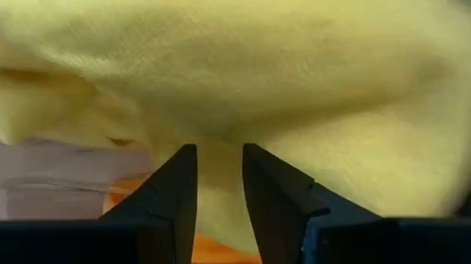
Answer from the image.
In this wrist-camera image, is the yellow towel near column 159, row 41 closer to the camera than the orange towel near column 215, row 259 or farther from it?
closer

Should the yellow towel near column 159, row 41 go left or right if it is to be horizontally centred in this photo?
right

